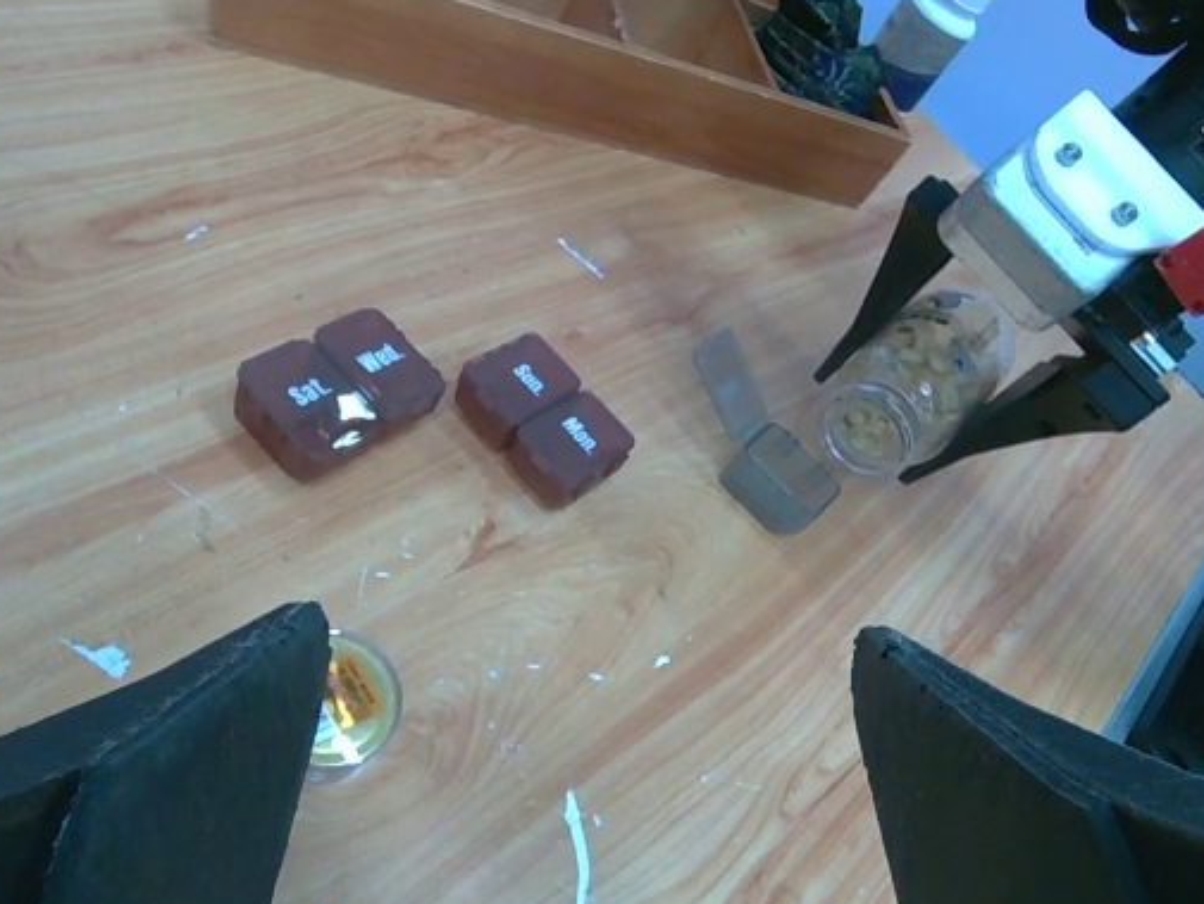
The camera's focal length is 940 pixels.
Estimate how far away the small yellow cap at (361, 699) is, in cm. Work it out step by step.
Real size ≈ 3.3 cm
Opposite edges: (351, 768), (369, 645)
Size in the image = √((369 − 351)² + (768 − 645)²) = 124 px
Depth = focal length × real size / size in the image = 940 × 3.3 / 124 = 25.0 cm
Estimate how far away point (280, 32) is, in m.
0.375
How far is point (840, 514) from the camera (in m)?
0.389
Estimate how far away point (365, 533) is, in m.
0.290
